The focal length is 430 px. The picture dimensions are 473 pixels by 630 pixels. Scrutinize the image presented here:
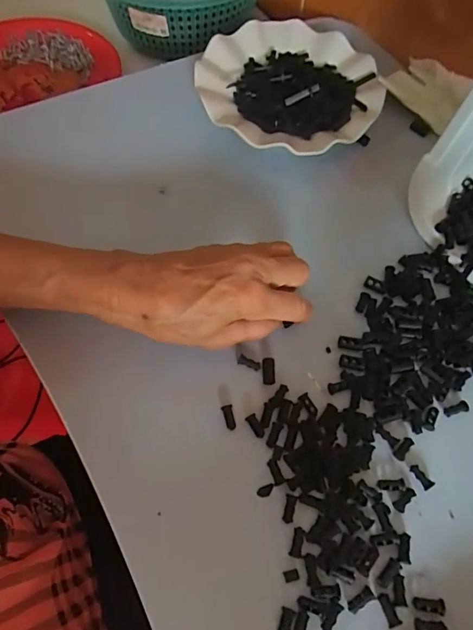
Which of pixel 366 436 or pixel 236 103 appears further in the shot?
pixel 236 103

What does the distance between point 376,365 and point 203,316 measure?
0.136m

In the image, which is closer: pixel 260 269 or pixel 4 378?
pixel 260 269

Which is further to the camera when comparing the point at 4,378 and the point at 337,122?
the point at 4,378

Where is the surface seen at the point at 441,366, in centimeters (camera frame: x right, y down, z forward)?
(14.8, 3.7, 31.2)

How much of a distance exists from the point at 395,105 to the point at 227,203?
198 millimetres

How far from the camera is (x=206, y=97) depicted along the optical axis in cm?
41.2

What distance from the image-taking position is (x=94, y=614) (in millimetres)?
347

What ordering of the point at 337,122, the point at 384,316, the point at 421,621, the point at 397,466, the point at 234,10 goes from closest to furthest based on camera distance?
the point at 421,621, the point at 397,466, the point at 384,316, the point at 337,122, the point at 234,10

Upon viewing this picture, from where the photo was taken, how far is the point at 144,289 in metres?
0.265

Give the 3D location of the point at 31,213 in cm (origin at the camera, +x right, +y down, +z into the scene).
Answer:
(-20.8, -10.3, 44.0)

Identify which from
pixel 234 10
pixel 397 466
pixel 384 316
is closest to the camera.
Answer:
pixel 397 466

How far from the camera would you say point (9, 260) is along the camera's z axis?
27.6 cm

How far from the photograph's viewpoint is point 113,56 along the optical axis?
0.571 metres

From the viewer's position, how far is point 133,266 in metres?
0.278

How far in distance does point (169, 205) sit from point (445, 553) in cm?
34.0

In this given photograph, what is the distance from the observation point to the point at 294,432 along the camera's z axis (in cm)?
29.3

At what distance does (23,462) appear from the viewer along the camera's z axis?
0.398 m

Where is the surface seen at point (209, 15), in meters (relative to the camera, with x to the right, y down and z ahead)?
(-0.032, -0.353, 0.511)

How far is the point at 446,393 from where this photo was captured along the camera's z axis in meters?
0.307

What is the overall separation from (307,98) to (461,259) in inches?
8.14

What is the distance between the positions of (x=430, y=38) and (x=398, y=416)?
20.50 inches

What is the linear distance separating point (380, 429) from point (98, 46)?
59.5 centimetres
